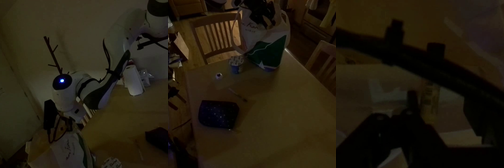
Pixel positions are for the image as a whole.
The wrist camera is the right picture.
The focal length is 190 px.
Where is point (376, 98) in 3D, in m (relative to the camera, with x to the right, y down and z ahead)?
(-0.035, 0.011, 0.151)

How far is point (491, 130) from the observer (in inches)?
4.55

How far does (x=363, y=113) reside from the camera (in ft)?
0.498

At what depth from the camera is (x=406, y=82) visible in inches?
6.12

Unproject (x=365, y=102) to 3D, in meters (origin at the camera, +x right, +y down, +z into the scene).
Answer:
(-0.043, 0.015, 0.150)

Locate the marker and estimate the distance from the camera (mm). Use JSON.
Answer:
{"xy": [430, 103], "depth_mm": 151}

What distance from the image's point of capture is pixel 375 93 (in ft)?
0.491

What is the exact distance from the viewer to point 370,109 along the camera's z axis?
0.152m

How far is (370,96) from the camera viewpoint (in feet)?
0.491

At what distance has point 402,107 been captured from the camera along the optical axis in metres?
0.156

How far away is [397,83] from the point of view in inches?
5.96
